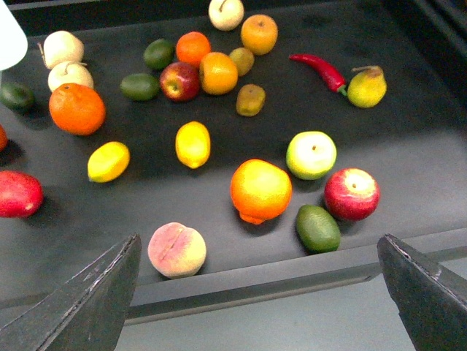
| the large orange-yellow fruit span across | 96 millimeters |
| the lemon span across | 63 millimeters |
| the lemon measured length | 89 millimeters |
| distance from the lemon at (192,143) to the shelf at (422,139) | 443 millimeters |
